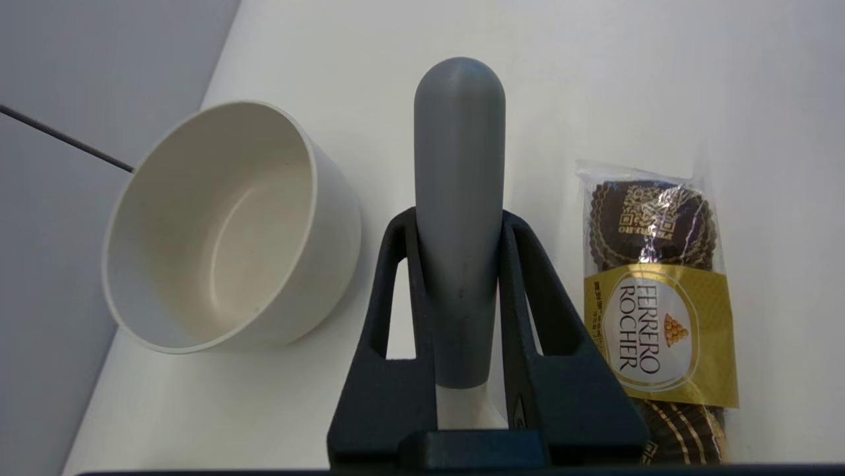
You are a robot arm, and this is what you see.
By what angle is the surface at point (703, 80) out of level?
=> 0°
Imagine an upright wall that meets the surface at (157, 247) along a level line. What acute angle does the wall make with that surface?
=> 6°
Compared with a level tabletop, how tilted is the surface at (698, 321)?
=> 34°
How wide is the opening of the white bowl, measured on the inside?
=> 11.3 cm
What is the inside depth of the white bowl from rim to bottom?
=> 5.4 cm
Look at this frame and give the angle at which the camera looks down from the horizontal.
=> 62°
